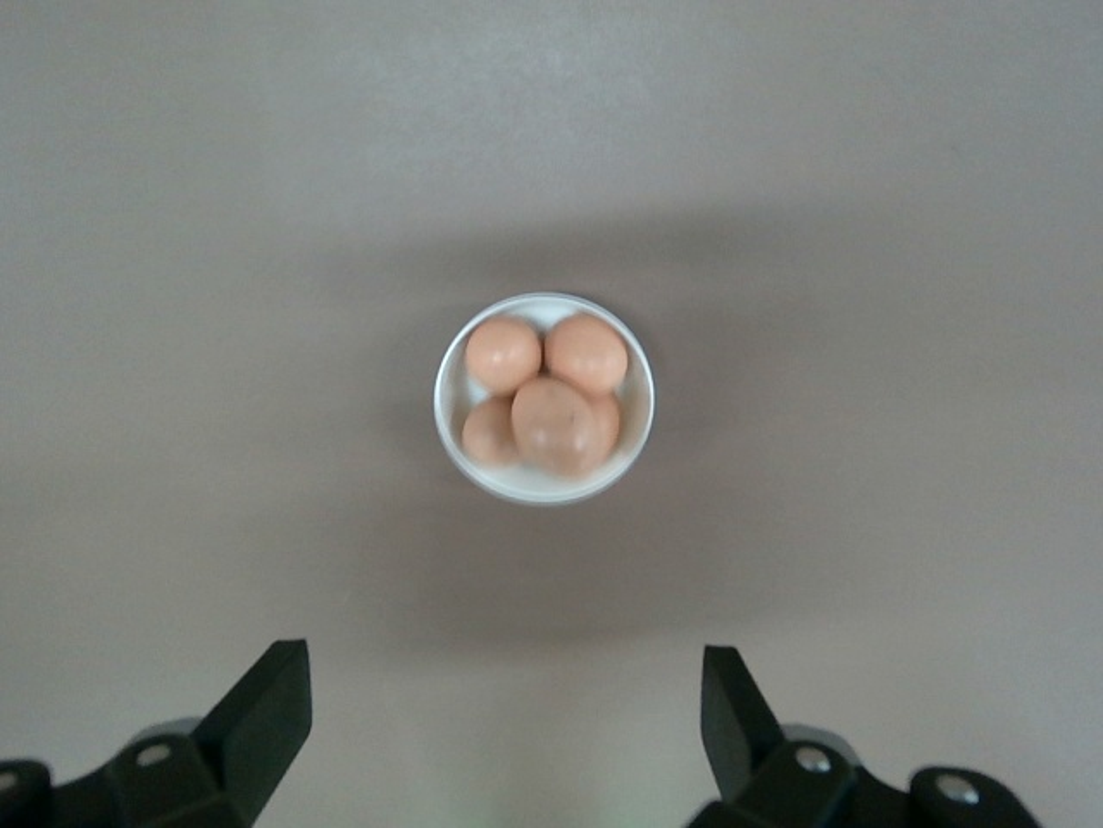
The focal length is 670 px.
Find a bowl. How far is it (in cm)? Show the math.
Pixel: (631, 451)
Edges: (433, 399), (655, 399)
Apparent span = 655 − 433 = 222 px
Actual span ≈ 12.1 cm
Depth = focal length × actual span / apparent span = 670 × 12.1 / 222 = 36.5 cm
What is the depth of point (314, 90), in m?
0.346
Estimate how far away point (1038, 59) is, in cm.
34.6
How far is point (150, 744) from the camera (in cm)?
11.0
